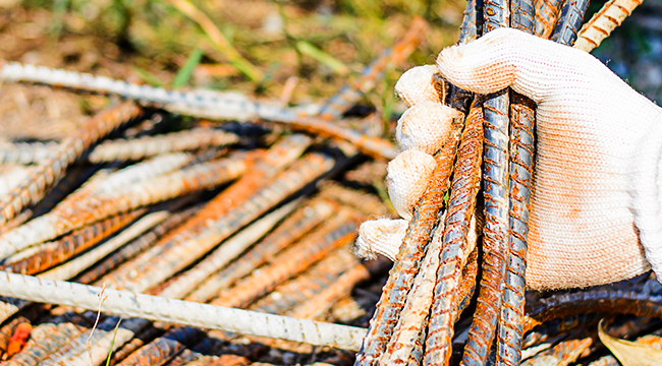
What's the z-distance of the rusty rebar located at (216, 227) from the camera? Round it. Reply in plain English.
The rusty rebar located at (216, 227) sits 17 in from the camera.
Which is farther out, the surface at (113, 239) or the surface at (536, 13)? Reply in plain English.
Between the surface at (113, 239) and the surface at (536, 13), the greater distance from the camera belongs to the surface at (113, 239).
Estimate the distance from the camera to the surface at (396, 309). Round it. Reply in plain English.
The surface at (396, 309) has a depth from the camera of 12 in.
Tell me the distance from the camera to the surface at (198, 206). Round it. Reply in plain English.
The depth of the surface at (198, 206) is 19 in.
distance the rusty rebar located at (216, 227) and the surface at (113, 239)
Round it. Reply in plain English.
A straight line from the rusty rebar located at (216, 227) to the surface at (113, 239) would be 3 in long.
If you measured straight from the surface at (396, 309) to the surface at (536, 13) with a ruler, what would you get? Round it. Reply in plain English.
In the real scene, the surface at (396, 309) and the surface at (536, 13) are separated by 7 in, point to point.
